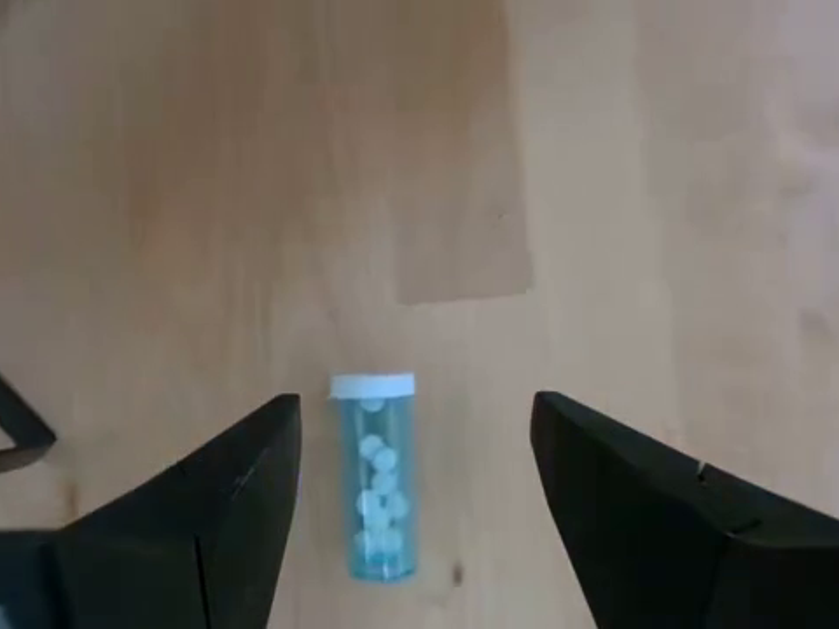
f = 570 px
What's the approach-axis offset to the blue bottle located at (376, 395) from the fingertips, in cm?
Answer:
5.7 centimeters.
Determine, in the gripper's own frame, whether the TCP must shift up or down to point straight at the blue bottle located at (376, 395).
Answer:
Down.
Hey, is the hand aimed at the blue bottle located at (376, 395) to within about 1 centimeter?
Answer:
No.
